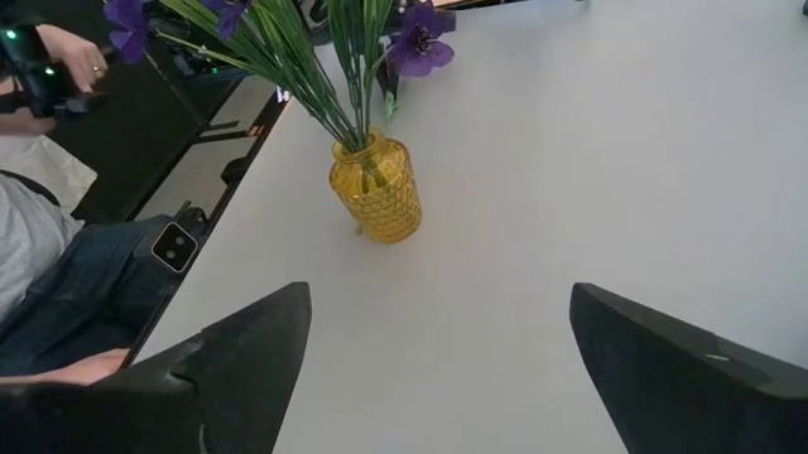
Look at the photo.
* **front-most of the yellow vase at (x=375, y=189), the seated person at (x=57, y=266):** The yellow vase
* **the yellow vase at (x=375, y=189) width (real):** 0.07 m
* **d(the yellow vase at (x=375, y=189), the seated person at (x=57, y=266)):** 0.45 m
